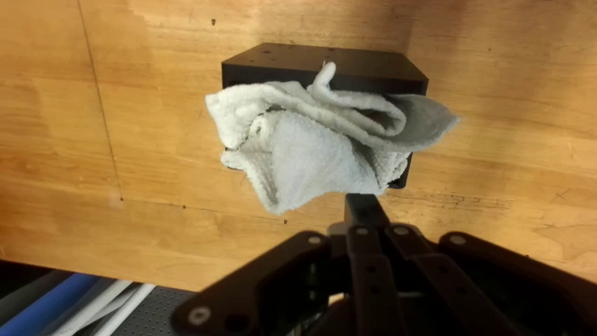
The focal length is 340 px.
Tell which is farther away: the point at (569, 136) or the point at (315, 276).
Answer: Looks like the point at (569, 136).
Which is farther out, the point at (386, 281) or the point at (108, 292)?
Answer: Looks like the point at (108, 292).
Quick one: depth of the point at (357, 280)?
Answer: Somewhere near 0.092 m.
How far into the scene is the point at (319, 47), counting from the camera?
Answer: 0.329 m.
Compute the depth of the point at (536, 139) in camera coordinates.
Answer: I'd say 0.350 m.
